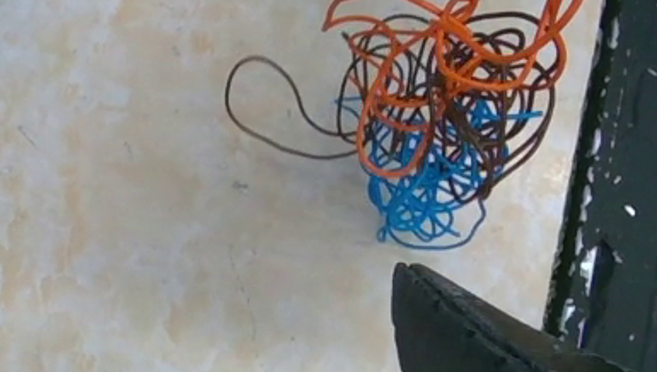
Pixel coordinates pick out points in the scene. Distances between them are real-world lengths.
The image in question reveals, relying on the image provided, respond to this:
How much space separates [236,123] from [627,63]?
212 millimetres

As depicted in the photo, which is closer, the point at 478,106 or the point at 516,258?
the point at 478,106

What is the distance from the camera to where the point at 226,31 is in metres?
0.412

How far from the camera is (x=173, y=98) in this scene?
400 millimetres

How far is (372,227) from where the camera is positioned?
15.67 inches

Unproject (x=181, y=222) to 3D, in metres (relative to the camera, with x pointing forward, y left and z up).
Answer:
(0.385, 0.078, -0.020)

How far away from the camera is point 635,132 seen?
425mm

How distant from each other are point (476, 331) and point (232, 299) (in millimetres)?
278

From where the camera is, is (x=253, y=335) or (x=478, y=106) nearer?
(x=478, y=106)

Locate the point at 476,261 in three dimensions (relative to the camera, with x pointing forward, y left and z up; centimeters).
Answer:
(40.0, -7.4, -3.9)

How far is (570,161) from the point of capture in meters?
0.418

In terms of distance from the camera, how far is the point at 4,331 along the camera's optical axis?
1.181ft

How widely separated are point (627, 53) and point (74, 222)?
0.312 m

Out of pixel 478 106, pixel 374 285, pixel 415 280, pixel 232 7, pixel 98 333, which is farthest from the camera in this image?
pixel 232 7

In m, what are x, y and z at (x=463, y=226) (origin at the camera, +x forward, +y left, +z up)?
(0.405, -0.068, -0.021)

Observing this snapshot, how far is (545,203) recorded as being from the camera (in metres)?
0.412

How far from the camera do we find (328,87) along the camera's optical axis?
412 millimetres

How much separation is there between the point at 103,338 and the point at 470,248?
0.641ft

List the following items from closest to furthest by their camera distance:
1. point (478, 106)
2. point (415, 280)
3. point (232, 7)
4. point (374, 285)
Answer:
point (415, 280)
point (478, 106)
point (374, 285)
point (232, 7)

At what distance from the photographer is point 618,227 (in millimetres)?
412

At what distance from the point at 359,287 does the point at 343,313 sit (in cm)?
1.5

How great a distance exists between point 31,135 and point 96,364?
130mm

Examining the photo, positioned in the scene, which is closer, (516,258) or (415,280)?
(415,280)
